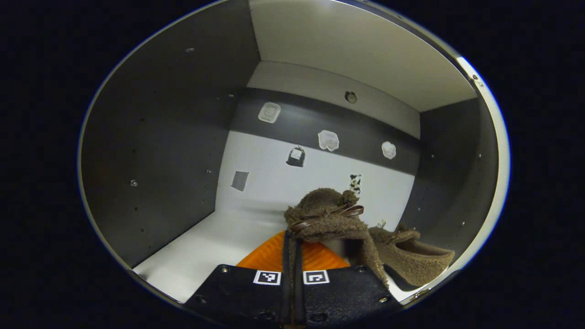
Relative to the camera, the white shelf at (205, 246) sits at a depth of 16.0 centimeters.
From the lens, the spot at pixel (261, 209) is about 29.4 centimeters away.
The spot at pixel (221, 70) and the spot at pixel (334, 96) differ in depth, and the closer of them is the spot at pixel (221, 70).
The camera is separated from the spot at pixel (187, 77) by 9.5 centimeters.
